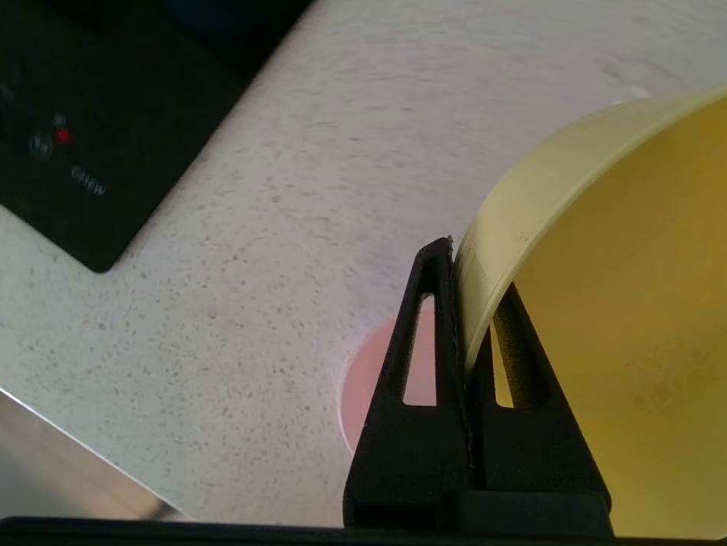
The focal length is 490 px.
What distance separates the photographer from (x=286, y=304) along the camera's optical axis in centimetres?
31.4

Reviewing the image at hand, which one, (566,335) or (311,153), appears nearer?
(566,335)

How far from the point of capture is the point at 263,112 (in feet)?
0.980

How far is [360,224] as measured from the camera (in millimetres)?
305

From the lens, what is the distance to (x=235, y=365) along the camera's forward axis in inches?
12.68

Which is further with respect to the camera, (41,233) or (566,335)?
(41,233)

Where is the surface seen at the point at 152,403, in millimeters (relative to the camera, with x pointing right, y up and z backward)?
(-134, -83, -328)

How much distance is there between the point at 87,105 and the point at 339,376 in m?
0.217

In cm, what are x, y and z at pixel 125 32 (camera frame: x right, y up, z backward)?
(-13.3, 13.6, -29.1)

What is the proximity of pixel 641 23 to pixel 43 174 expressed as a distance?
0.367 metres

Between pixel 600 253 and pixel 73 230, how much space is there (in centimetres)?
29.1

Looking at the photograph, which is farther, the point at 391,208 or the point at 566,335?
the point at 391,208

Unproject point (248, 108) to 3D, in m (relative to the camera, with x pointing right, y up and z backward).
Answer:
(-0.066, 0.097, -0.299)

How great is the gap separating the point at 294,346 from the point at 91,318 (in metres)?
0.127

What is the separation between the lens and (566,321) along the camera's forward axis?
0.573 feet

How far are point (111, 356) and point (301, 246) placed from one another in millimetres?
140

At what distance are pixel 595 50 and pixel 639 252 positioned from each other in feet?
0.603

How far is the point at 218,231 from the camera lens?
1.019 feet

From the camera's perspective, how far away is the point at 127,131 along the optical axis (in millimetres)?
298

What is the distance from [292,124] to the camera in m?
0.299

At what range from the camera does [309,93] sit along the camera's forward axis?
11.68 inches
